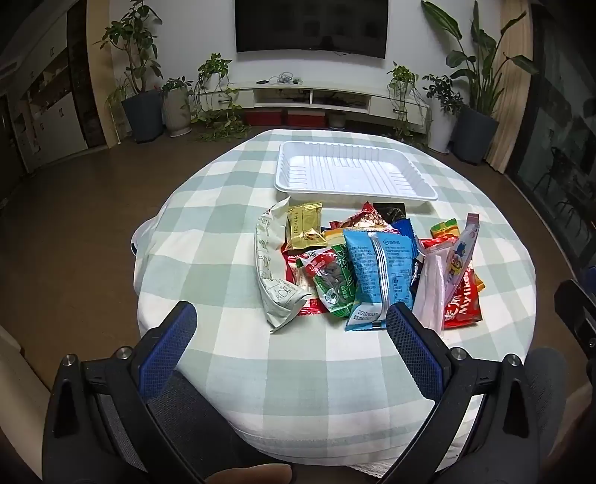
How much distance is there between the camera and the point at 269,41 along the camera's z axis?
5.016ft

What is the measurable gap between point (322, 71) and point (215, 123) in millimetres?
1114

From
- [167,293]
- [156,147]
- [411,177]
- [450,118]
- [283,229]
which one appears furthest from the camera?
[156,147]

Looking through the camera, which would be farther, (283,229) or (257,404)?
(283,229)

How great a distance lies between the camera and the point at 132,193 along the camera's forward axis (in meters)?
1.337

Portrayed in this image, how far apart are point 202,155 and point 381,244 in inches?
68.10

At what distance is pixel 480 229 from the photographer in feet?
1.152

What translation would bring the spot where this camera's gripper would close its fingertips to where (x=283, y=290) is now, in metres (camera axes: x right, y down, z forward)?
(-0.008, 0.019, 0.092)

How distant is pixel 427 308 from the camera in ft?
0.663

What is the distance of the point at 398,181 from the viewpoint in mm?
452

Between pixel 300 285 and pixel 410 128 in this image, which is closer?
pixel 300 285

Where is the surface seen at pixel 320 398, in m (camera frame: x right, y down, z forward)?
(0.026, 0.152, 0.174)

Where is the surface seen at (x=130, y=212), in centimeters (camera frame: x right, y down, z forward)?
(-102.6, -14.8, 119.4)

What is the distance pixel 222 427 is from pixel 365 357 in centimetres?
16.3

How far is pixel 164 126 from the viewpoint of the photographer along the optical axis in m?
2.069

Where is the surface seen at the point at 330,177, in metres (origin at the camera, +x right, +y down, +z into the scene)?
(0.079, -0.119, 0.450)

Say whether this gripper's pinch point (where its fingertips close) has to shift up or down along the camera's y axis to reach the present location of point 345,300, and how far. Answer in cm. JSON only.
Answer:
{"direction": "down", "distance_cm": 3.5}

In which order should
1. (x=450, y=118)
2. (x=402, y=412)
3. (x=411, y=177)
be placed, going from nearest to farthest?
1. (x=402, y=412)
2. (x=411, y=177)
3. (x=450, y=118)

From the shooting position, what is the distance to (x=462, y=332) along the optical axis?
21.4 cm

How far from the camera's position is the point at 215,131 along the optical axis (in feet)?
6.052

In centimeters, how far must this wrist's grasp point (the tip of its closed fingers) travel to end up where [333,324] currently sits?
12.6

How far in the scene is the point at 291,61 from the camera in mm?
1686

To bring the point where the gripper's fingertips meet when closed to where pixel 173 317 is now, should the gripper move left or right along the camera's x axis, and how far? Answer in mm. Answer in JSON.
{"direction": "left", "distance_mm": 50}

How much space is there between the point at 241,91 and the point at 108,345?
6.602 ft

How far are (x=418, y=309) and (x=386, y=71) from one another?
2284 mm

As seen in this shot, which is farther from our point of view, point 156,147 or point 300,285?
point 156,147

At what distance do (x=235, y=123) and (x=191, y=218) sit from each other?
70.83 inches
